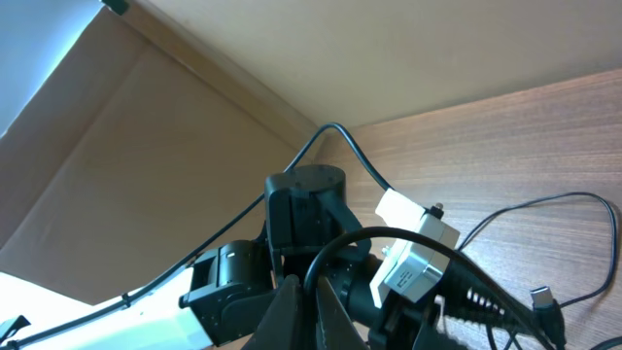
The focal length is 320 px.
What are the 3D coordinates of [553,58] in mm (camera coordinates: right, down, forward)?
(374, -176, 475)

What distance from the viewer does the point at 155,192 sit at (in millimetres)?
880

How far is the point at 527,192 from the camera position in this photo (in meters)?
0.43

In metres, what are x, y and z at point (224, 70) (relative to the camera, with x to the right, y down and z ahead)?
(-0.257, -0.322, 0.976)

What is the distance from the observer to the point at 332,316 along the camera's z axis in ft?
0.22

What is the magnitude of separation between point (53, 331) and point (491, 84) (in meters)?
0.70

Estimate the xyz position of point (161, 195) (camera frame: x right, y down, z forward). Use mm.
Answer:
(-412, 61, 887)

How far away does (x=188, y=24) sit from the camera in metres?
0.91

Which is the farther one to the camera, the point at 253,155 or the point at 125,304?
the point at 253,155

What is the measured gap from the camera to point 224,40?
0.89 m

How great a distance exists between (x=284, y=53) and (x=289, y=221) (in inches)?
25.94

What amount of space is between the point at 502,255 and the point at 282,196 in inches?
13.25

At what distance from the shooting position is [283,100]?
3.455ft

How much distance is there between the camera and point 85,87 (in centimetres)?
82.0

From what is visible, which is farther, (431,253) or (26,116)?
(26,116)

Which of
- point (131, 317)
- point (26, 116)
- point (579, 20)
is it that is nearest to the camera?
point (131, 317)

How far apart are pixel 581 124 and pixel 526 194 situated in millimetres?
119

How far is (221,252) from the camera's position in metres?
0.29

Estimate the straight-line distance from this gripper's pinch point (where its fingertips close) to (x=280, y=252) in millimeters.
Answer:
175

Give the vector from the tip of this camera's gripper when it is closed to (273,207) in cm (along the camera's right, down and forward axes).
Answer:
(-2.7, -0.8, 16.0)

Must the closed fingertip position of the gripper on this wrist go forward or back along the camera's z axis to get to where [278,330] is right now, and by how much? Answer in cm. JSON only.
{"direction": "back", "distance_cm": 3.3}

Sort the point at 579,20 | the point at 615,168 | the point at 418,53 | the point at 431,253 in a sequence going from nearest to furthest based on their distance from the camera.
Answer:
the point at 431,253
the point at 615,168
the point at 579,20
the point at 418,53

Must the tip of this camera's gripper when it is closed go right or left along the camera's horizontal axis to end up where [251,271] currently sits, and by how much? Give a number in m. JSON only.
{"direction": "left", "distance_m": 0.047}

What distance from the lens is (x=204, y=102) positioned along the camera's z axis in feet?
3.13

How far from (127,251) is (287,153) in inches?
21.40

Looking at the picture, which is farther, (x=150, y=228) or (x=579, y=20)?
(x=150, y=228)

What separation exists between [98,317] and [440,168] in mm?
555
